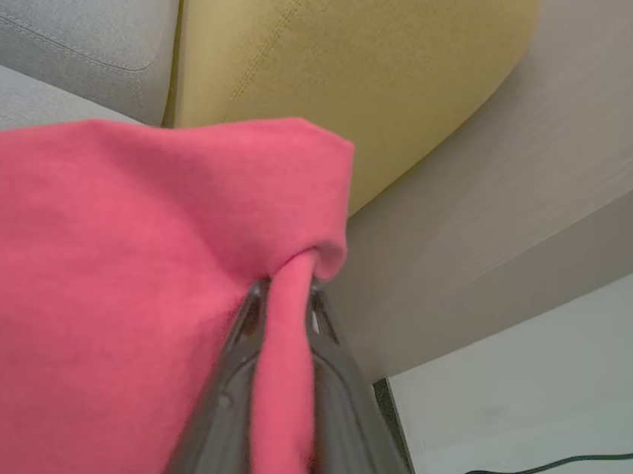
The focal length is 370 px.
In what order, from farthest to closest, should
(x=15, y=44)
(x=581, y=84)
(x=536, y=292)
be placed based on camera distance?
(x=536, y=292) → (x=581, y=84) → (x=15, y=44)

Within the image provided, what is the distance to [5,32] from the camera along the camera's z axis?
1.097 feet

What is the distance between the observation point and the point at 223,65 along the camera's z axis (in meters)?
0.42

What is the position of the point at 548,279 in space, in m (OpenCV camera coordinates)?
(0.304, 0.056, 0.513)

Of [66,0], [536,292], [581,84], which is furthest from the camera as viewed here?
[536,292]

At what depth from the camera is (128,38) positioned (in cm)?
44.0

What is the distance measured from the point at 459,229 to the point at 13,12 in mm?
549

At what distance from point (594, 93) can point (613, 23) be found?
0.265ft

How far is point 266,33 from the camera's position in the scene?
388mm

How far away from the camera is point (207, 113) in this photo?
0.45m

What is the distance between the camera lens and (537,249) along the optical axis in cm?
45.4

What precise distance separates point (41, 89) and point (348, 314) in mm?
480

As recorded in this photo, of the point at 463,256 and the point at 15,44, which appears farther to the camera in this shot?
the point at 463,256

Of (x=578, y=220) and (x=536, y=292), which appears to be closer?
(x=578, y=220)

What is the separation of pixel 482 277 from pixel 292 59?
34.3cm

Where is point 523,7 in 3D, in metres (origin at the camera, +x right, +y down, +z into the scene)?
(0.222, -0.248, 0.429)

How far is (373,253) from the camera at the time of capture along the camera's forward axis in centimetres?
58.2

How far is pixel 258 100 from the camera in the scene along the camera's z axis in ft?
1.40

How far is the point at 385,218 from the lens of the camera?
57.9 centimetres

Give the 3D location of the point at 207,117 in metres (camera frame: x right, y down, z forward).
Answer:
(-0.132, -0.145, 0.452)

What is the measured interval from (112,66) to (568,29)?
529mm

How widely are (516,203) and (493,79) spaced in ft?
0.49
